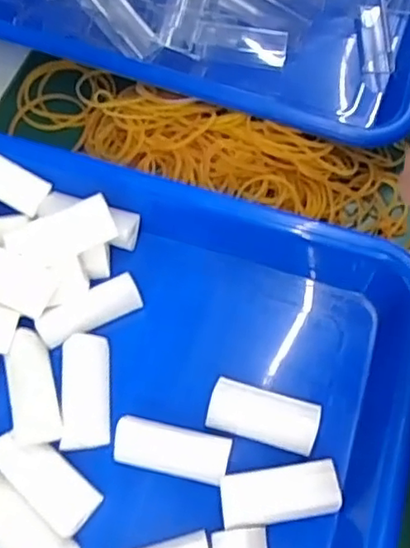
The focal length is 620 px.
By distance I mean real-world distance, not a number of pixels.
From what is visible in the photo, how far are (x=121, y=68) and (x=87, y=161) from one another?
0.207ft

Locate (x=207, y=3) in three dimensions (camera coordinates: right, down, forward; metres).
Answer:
(0.002, -0.158, 0.350)

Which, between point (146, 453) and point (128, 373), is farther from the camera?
point (128, 373)

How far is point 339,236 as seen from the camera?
0.28m

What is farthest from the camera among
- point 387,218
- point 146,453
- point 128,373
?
point 387,218

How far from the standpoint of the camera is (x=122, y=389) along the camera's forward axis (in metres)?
0.28

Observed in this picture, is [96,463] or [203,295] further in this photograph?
[203,295]

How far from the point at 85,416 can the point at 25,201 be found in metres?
0.10

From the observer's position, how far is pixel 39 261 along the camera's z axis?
273mm

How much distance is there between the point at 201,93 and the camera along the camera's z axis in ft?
1.03

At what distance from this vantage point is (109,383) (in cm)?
27.3

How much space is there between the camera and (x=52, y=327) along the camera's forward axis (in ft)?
0.91

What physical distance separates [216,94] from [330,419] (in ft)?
0.55

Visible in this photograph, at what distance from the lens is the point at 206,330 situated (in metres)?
0.29

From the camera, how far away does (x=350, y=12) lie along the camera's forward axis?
1.232 ft

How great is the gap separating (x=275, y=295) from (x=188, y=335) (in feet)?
0.15

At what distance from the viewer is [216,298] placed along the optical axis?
29.4cm

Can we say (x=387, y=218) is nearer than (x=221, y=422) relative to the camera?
No

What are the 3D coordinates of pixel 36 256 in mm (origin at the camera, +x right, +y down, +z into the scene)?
(-72, -8, 272)

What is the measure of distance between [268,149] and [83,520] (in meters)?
0.18

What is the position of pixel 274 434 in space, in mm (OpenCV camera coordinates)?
(30, 66, 258)

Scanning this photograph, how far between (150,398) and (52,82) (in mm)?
192

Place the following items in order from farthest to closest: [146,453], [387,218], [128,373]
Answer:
[387,218]
[128,373]
[146,453]
